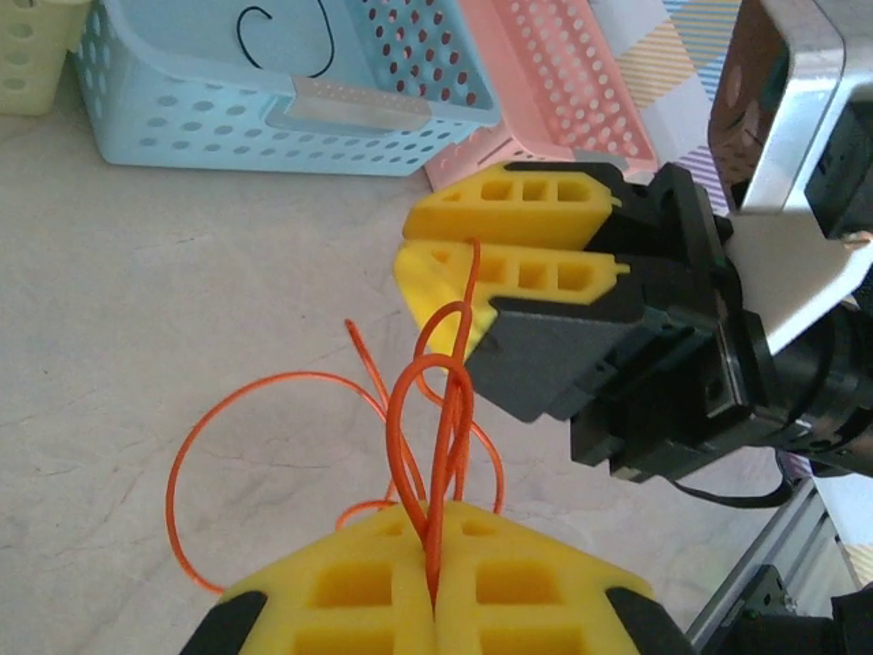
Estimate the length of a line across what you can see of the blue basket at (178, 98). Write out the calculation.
True size ≈ 21.1 cm
Opposite edges: (82, 88), (490, 88)
Apparent size = 490 − 82 = 408 px
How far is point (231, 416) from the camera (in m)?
0.24
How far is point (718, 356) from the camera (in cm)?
13.7
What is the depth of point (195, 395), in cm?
23.9
